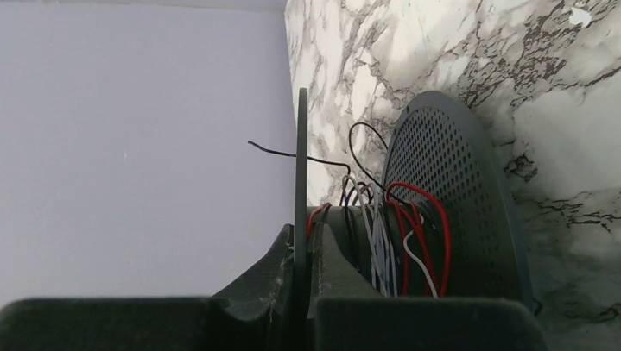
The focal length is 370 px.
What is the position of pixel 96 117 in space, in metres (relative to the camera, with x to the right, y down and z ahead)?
(-0.320, -0.087, 0.573)

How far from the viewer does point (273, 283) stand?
85 millimetres

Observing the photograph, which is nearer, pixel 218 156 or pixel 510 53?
pixel 510 53

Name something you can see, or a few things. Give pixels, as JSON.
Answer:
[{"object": "cables", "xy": [402, 235]}]

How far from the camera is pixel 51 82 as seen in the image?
570 mm

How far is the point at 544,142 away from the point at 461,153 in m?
0.03

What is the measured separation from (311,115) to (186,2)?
317mm

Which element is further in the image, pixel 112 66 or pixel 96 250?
pixel 112 66

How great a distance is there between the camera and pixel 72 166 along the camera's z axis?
55.4cm

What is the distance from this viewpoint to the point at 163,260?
1.819ft

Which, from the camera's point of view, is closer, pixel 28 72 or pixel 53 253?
pixel 53 253

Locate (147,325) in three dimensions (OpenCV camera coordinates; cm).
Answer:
(-1.4, 1.3, 3.2)

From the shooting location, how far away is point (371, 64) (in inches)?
11.63

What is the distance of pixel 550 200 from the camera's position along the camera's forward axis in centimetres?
14.1

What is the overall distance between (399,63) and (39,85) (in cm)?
55.8

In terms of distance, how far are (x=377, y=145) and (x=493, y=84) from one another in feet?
0.43

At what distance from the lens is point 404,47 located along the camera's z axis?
243mm

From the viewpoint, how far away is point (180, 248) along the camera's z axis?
0.56 m
